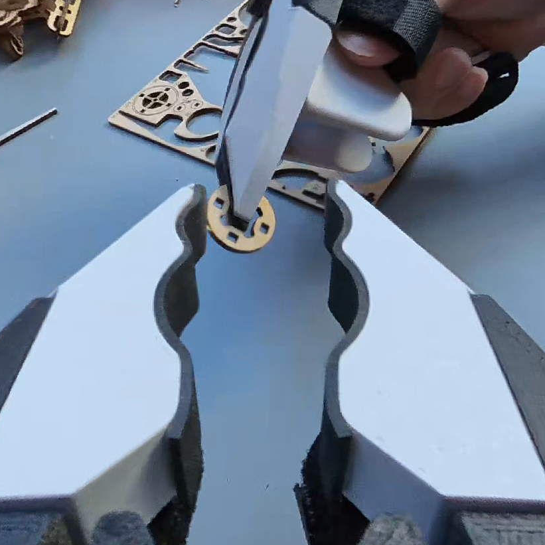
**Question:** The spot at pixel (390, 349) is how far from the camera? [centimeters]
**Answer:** 8.4 cm

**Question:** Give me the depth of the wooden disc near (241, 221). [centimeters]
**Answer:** 15.6 cm

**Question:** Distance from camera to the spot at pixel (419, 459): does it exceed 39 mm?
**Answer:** Yep

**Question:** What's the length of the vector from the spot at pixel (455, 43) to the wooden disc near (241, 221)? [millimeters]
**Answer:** 131 mm

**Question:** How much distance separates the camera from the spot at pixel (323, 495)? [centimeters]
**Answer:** 18.8 cm

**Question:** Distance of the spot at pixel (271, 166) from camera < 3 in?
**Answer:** Nope

